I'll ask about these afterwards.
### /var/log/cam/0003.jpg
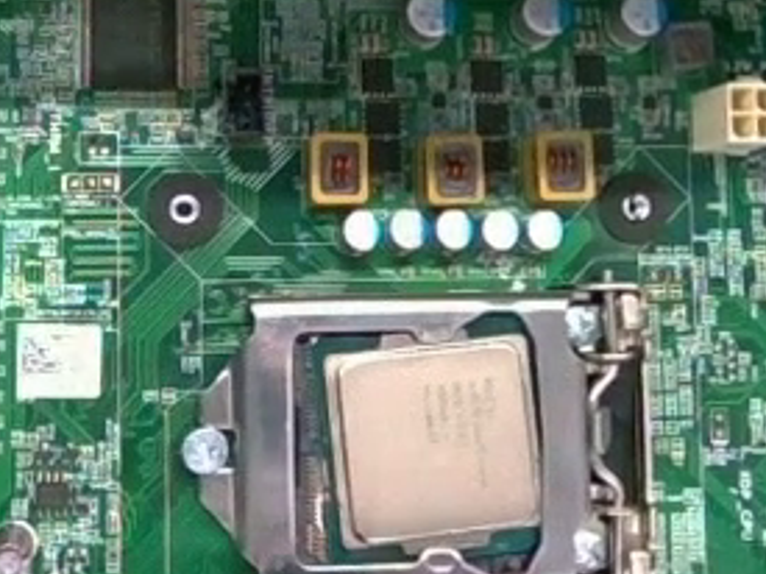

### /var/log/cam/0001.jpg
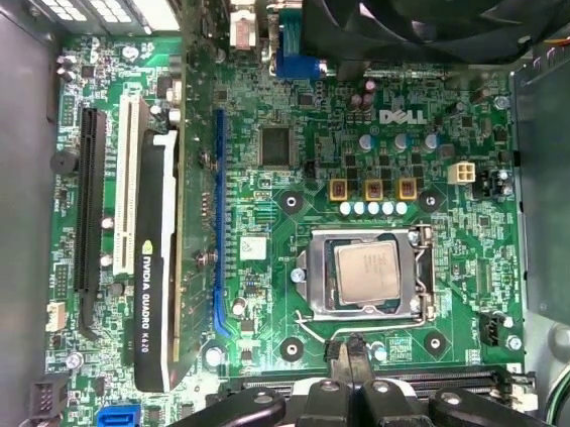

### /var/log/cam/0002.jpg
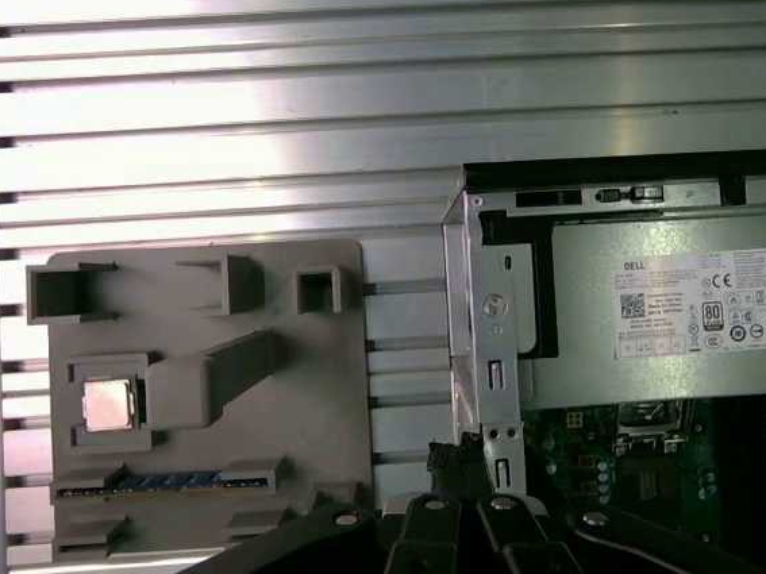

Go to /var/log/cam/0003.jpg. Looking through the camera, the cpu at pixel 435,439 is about 173 millimetres away.
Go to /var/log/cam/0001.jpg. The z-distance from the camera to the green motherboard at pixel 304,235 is 210 millimetres.
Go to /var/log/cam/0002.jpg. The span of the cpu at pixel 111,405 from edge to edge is 34 millimetres.
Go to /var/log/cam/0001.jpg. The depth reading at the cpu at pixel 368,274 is 205 millimetres.
